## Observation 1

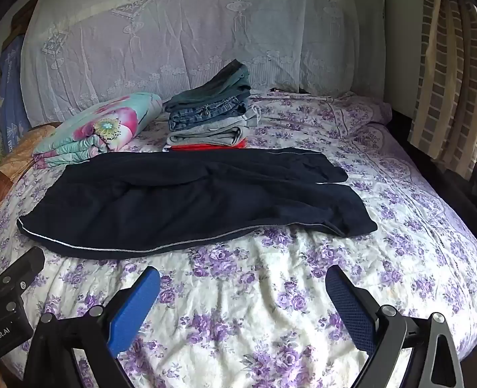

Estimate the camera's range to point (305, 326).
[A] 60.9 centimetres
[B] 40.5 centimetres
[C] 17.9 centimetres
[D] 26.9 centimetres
C
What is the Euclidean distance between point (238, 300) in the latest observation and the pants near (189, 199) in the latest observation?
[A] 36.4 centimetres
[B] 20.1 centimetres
B
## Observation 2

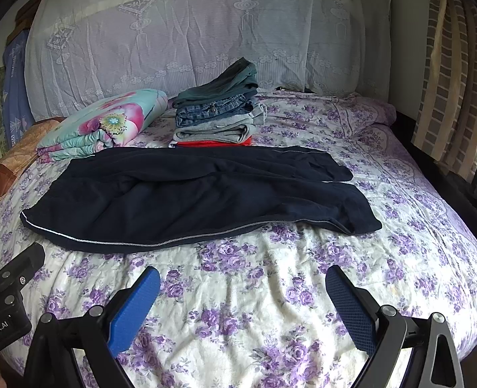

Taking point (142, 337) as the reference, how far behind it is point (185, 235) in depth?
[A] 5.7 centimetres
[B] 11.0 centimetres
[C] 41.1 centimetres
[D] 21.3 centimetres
B
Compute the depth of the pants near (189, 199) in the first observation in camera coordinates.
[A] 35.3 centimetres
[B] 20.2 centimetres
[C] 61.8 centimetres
A
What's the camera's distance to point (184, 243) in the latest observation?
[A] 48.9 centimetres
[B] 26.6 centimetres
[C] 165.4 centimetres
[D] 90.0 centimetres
B
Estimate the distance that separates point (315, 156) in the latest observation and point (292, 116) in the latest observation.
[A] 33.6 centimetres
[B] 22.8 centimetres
B
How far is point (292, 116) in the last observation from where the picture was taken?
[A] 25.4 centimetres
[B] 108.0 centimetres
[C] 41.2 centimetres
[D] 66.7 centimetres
D
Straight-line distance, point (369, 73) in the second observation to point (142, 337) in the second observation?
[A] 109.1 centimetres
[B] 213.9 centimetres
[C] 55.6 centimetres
A
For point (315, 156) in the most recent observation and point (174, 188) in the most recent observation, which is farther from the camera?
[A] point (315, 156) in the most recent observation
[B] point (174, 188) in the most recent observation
A
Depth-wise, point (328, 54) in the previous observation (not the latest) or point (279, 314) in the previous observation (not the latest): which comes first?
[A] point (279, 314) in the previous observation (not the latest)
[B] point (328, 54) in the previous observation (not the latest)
A
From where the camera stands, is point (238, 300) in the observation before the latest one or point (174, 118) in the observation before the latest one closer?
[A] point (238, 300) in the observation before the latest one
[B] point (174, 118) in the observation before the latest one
A
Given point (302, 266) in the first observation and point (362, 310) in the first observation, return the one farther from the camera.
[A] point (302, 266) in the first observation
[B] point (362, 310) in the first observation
A
